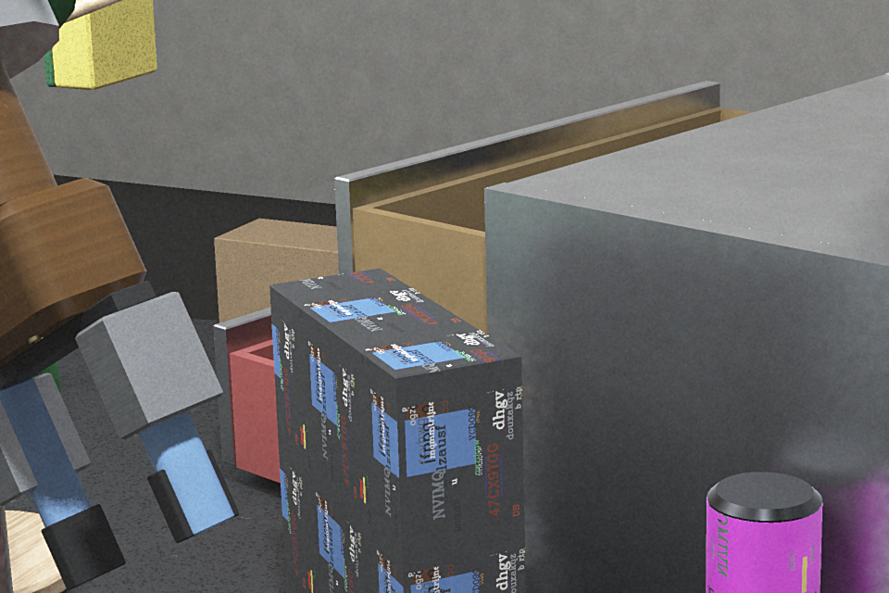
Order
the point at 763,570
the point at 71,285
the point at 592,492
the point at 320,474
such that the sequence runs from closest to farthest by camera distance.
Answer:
the point at 71,285
the point at 763,570
the point at 320,474
the point at 592,492

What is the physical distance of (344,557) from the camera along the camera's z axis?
95.4 centimetres

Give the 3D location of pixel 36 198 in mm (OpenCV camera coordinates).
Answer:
(-124, -30, 602)

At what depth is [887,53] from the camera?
14.407 feet

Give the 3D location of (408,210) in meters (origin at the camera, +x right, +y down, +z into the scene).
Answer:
(-0.021, -0.051, 1.176)

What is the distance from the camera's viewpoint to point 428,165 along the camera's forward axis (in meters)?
1.193

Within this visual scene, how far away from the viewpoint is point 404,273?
3.725 feet

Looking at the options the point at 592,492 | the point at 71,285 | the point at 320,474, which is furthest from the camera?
the point at 592,492

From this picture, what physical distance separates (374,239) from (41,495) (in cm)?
50.9

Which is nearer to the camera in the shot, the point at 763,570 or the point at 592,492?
the point at 763,570

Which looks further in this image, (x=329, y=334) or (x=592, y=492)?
(x=592, y=492)

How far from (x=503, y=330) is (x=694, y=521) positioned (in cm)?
14.6

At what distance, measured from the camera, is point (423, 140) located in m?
5.004

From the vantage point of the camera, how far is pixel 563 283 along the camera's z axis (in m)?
1.017

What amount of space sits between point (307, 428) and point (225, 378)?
0.997 feet

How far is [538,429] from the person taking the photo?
1.053m

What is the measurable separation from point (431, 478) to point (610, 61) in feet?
12.805

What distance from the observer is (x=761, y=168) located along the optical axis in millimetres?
1068

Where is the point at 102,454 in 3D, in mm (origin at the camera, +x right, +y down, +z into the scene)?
(-234, 108, 1360)

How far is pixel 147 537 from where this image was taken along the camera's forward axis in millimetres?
1222

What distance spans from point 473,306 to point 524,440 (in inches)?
3.40

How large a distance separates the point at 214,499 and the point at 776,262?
400 millimetres
